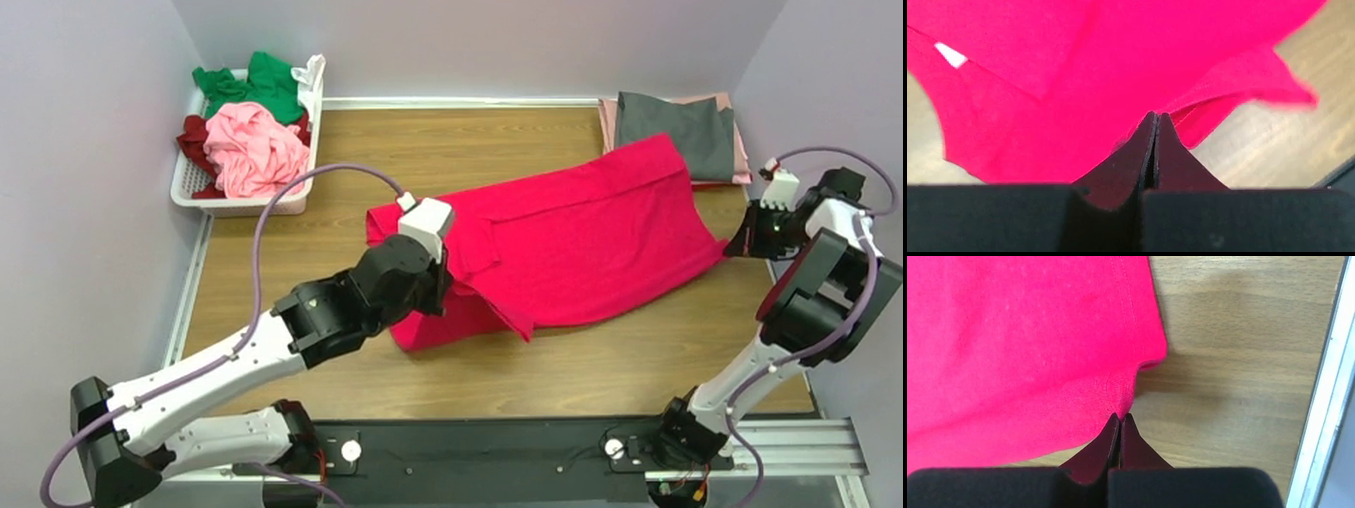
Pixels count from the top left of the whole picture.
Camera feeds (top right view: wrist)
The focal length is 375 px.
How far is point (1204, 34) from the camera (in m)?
0.376
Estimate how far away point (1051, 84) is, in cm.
33.5
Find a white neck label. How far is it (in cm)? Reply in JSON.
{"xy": [948, 54], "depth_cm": 32.0}
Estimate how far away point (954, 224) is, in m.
0.032
